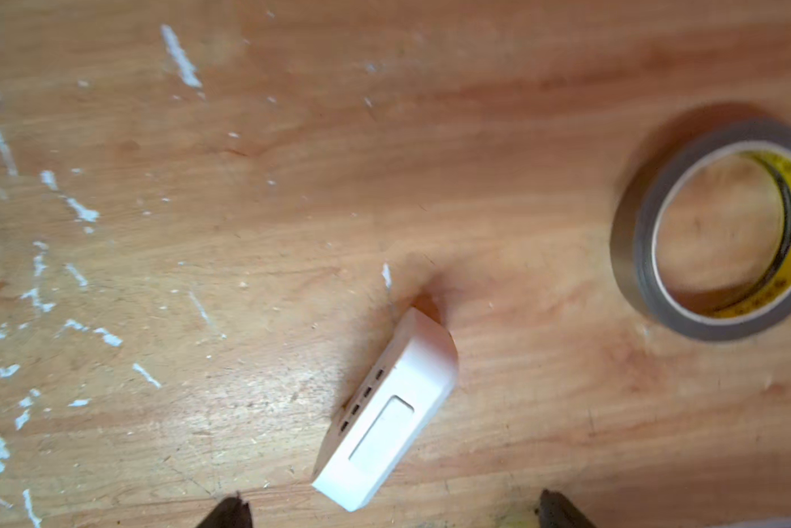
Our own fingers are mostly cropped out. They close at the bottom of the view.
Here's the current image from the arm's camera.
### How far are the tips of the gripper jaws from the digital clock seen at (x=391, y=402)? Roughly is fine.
Right now, the digital clock seen at (x=391, y=402) is 7 centimeters from the gripper tips.

